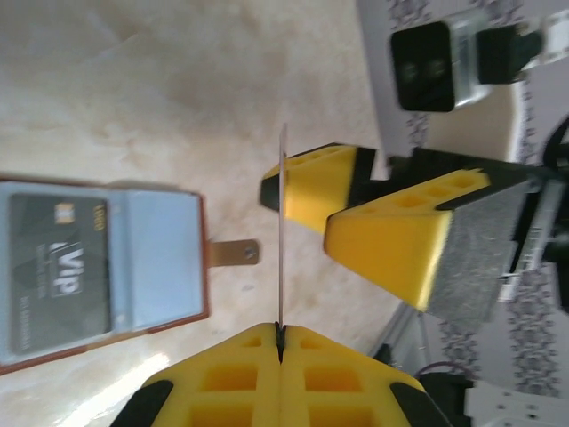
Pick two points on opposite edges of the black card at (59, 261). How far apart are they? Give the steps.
Physical size: about 8.6 cm
Opposite edges: (59, 196), (60, 346)
Apparent size = sqrt((60 - 59)^2 + (346 - 196)^2) = 150 px
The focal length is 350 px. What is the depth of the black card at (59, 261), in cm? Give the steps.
Distance from the camera = focal length * physical size / apparent size = 350 * 8.6 / 150 = 20.1 cm
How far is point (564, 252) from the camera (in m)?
0.200
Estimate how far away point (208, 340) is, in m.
0.294
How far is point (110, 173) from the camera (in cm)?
23.9
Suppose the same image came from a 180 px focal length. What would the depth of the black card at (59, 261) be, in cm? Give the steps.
Distance from the camera = focal length * physical size / apparent size = 180 * 8.6 / 150 = 10.3 cm
